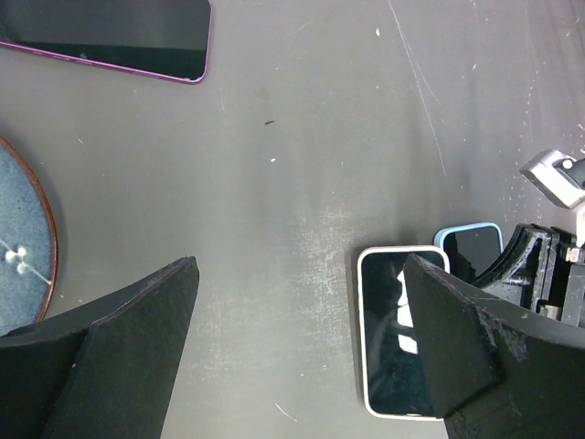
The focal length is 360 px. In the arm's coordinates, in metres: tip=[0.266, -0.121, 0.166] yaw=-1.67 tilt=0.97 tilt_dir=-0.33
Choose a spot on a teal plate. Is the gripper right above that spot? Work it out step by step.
Teal plate: at (27, 224)
Going straight down, the gripper lands at: (243, 254)
Offset right in the picture ≈ -0.145 m
Offset up in the picture ≈ 0.022 m
Picture right, in the arm's axes = (cos(yaw), sin(yaw)) = (cos(-1.67), sin(-1.67)) = (-0.099, -0.995)
Picture up, in the arm's axes = (-sin(yaw), cos(yaw)) = (0.995, -0.099)
Move = offset right × picture right + offset up × picture up = -0.145 × (-0.099, -0.995) + 0.022 × (0.995, -0.099) = (0.036, 0.142) m
Goal = tip + move = (0.266, -0.121) + (0.036, 0.142) = (0.302, 0.021) m
Length of the move = √(0.036² + 0.142²) = 0.146 m
Lined up (within 0.02 m)? 0.146 ≥ 0.02, so no
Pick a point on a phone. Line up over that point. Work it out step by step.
Phone: at (397, 392)
Going straight down, the gripper lands at: (243, 254)
Offset right in the picture ≈ 0.139 m
Offset up in the picture ≈ -0.129 m
Picture right, in the arm's axes = (cos(yaw), sin(yaw)) = (cos(-1.67), sin(-1.67)) = (-0.099, -0.995)
Picture up, in the arm's axes = (-sin(yaw), cos(yaw)) = (0.995, -0.099)
Move = offset right × picture right + offset up × picture up = 0.139 × (-0.099, -0.995) + (-0.129) × (0.995, -0.099) = (-0.142, -0.126) m
Goal = tip + move = (0.266, -0.121) + (-0.142, -0.126) = (0.124, -0.247) m
Length of the move = √((-0.142)² + (-0.126)²) = 0.190 m
Lined up to begin with (within 0.02 m)? 0.190 ≥ 0.02, so no
